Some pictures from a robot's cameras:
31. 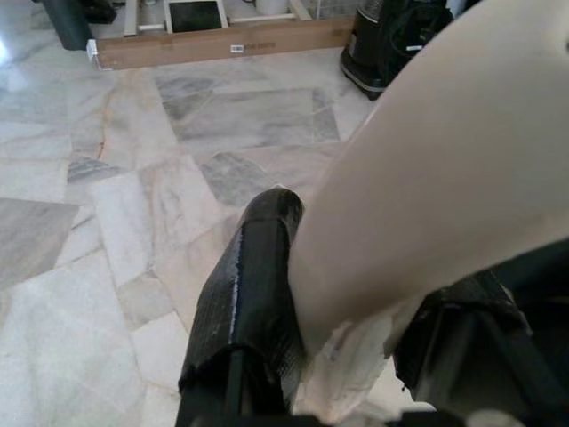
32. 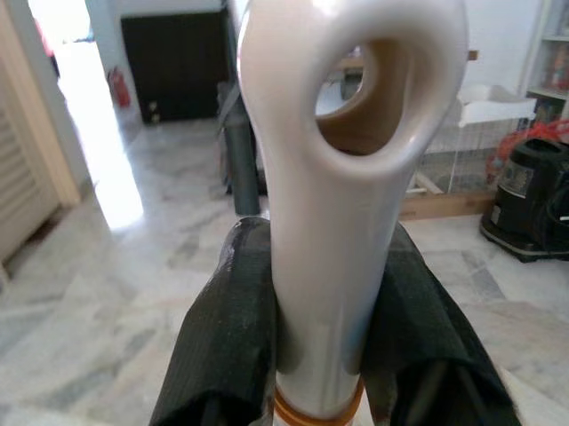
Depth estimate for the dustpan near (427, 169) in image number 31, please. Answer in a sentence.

Judging by eye, the dustpan near (427, 169) in image number 31 is 7.3 centimetres from the camera.

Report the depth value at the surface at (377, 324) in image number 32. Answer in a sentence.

Looking through the camera, the surface at (377, 324) in image number 32 is about 6.8 centimetres away.

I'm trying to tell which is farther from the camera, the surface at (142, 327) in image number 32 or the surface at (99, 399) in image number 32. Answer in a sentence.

Of the surface at (142, 327) in image number 32 and the surface at (99, 399) in image number 32, the camera is farther from the surface at (142, 327) in image number 32.

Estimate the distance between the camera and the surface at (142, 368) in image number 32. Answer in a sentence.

In camera coordinates, the surface at (142, 368) in image number 32 has a depth of 100.2 centimetres.

